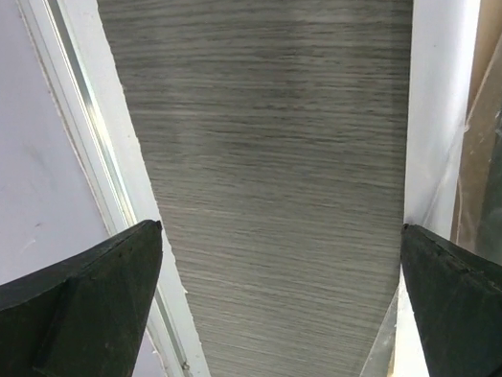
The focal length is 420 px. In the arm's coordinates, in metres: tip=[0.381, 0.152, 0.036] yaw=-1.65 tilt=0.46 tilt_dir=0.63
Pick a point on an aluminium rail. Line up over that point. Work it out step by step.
Aluminium rail: at (74, 91)
Going straight down, the gripper lands at: (295, 203)
Gap right in the image ≈ -0.112 m
Gap up in the image ≈ 0.029 m
Image right, in the arm's axes = (cos(yaw), sin(yaw)) = (cos(-1.65), sin(-1.65)) = (-0.079, -0.997)
Image up, in the arm's axes = (-sin(yaw), cos(yaw)) = (0.997, -0.079)
Move = gap right × image right + gap up × image up = -0.112 × (-0.079, -0.997) + 0.029 × (0.997, -0.079) = (0.038, 0.109) m
Goal = tip + move = (0.381, 0.152) + (0.038, 0.109) = (0.419, 0.261) m
Distance to move = √(0.038² + 0.109²) = 0.115 m
Lined up before the move (within 0.02 m)? 0.115 ≥ 0.02, so no
